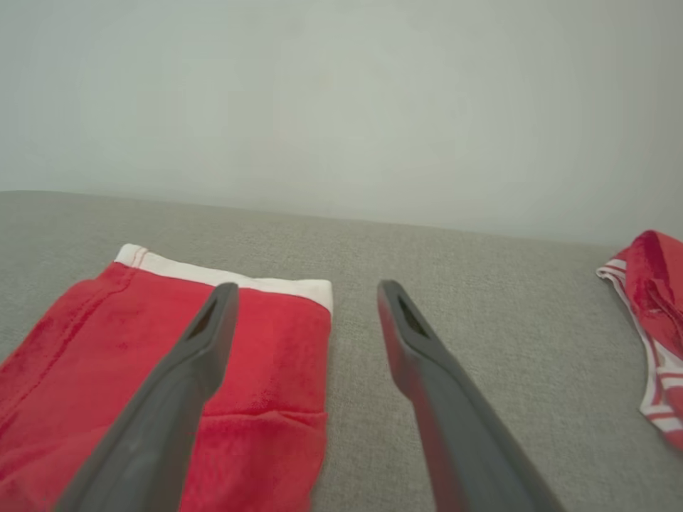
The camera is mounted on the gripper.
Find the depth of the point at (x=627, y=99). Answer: about 16.0 in
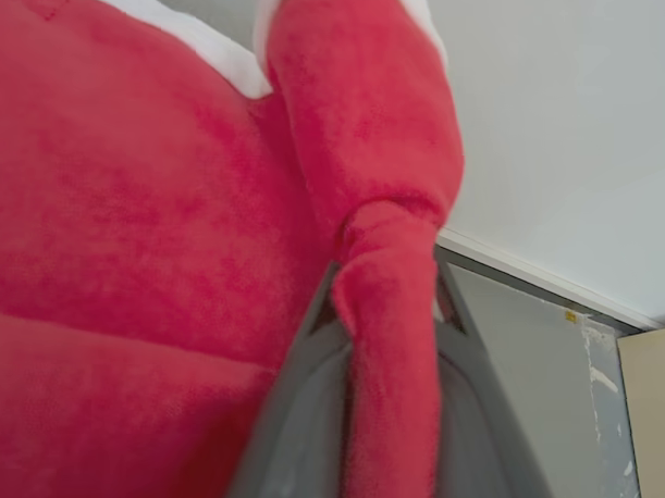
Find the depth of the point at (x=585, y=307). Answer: about 29.2 in
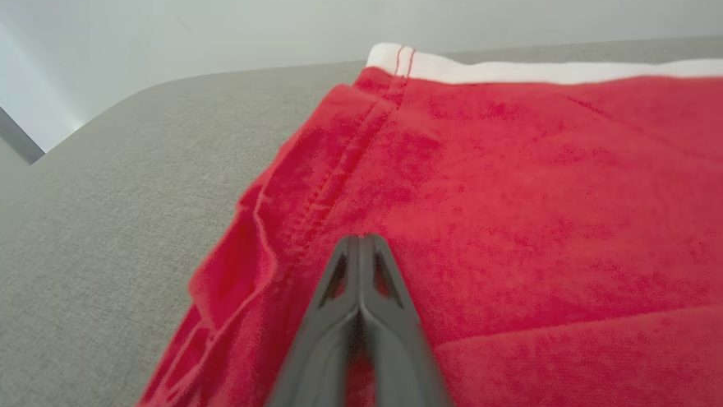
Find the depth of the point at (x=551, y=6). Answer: about 16.6 in
